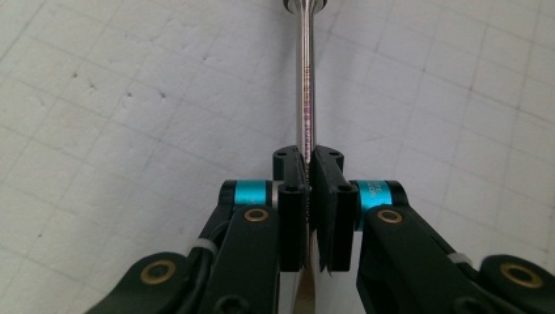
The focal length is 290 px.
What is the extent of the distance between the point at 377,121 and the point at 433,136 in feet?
0.087

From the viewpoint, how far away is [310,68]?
10.0cm

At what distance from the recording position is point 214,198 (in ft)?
0.377

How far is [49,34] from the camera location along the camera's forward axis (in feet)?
0.416

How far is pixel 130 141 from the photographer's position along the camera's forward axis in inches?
4.65

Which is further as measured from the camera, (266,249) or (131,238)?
(131,238)

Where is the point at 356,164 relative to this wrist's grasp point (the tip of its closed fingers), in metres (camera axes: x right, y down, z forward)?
(0.024, -0.004, 0.008)

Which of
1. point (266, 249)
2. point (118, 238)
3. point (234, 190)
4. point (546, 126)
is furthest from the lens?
point (546, 126)

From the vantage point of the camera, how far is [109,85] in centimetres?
12.3

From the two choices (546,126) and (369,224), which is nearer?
(369,224)

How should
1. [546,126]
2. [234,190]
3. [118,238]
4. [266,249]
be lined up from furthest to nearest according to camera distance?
[546,126] → [118,238] → [234,190] → [266,249]

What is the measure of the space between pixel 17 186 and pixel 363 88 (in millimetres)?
150

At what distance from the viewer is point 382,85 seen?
0.430 feet

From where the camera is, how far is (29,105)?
0.391 ft

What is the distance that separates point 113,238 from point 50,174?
3.7cm

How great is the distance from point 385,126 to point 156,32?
0.113m

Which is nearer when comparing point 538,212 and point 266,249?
point 266,249

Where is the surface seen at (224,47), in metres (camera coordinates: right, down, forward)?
(-0.024, -0.050, 0.131)

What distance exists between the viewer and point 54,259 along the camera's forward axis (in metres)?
0.106

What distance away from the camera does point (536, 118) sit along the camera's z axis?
132 millimetres

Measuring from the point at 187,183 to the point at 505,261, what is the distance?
10.2cm

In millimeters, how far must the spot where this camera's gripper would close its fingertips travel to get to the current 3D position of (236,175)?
27

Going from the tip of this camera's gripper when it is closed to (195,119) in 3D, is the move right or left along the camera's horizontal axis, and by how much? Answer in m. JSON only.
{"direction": "left", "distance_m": 0.045}

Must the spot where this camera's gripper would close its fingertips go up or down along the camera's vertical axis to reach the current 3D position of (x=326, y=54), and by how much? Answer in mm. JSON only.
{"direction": "up", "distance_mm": 56}

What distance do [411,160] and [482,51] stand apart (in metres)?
0.070

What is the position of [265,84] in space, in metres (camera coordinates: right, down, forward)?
(-0.006, -0.033, 0.127)

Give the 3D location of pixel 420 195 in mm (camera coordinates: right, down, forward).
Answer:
(61, 16, 121)
